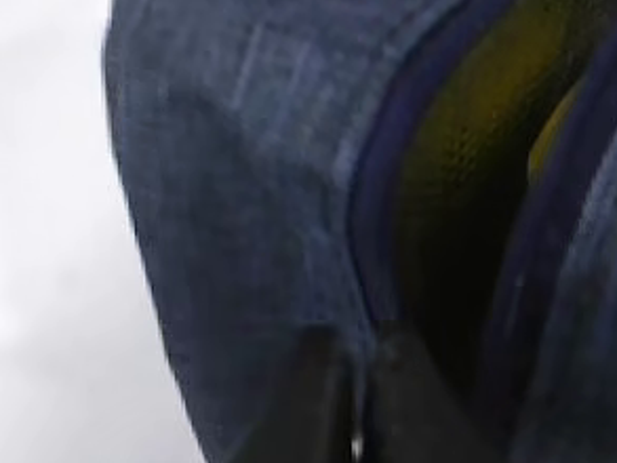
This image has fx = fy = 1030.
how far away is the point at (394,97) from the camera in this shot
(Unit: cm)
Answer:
12.9 cm
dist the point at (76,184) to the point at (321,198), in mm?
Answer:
341 mm
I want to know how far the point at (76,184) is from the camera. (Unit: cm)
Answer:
45.6 cm
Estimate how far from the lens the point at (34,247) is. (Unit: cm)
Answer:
43.1 cm
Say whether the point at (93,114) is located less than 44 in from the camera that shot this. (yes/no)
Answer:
yes
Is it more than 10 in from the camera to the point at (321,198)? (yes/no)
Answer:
no
